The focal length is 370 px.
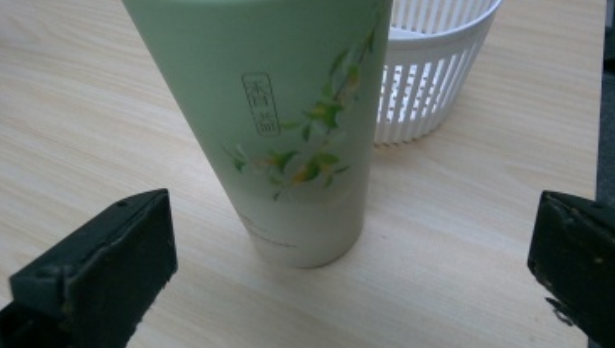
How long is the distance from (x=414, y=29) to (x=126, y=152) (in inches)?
9.82

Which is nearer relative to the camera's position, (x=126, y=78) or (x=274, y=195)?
(x=274, y=195)

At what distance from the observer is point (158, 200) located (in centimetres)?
8.3

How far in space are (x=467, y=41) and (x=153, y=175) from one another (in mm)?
226

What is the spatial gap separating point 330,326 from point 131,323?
15.2 cm

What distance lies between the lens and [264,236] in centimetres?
18.8

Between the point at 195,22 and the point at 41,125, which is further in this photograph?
the point at 41,125

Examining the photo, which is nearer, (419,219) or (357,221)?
(357,221)

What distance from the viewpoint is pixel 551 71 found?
299 millimetres

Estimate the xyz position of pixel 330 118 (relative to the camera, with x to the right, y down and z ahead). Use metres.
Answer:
(0.007, -0.017, 0.113)

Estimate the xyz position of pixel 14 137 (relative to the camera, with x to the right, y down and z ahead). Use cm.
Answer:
(-23.9, -3.0, 30.4)

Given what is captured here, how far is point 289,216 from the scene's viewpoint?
16.0 cm

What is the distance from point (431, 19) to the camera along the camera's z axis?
0.281 meters

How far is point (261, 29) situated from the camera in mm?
80

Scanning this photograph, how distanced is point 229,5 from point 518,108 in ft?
0.900

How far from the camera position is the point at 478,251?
22.3 centimetres

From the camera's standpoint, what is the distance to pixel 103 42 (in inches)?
14.27
